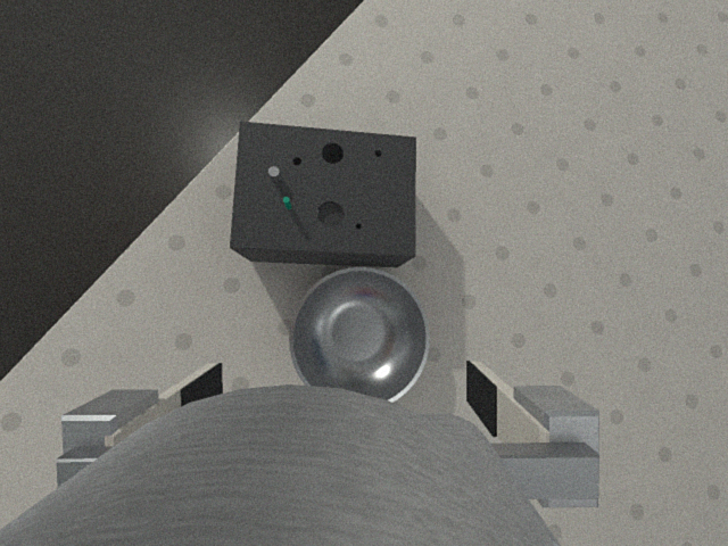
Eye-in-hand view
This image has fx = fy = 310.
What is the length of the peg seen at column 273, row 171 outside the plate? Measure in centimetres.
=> 0.9 cm.
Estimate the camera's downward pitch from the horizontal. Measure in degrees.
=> 80 degrees.
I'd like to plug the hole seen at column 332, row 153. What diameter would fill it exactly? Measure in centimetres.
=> 1.6 cm.
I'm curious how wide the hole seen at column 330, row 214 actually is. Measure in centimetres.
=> 1.9 cm.
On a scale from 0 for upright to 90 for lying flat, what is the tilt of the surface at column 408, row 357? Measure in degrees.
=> 35 degrees.
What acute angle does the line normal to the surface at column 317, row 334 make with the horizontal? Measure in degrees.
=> 56 degrees.
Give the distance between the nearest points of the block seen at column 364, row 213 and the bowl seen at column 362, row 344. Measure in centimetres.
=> 0.6 cm.
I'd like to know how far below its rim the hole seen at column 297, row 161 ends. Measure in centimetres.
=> 1.1 cm.
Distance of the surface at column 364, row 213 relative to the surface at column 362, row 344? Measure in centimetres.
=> 11.3 cm.
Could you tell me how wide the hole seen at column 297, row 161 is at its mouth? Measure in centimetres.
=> 0.6 cm.
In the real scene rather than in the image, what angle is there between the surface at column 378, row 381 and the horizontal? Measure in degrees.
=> 47 degrees.
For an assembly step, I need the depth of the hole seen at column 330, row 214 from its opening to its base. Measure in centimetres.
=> 0.5 cm.
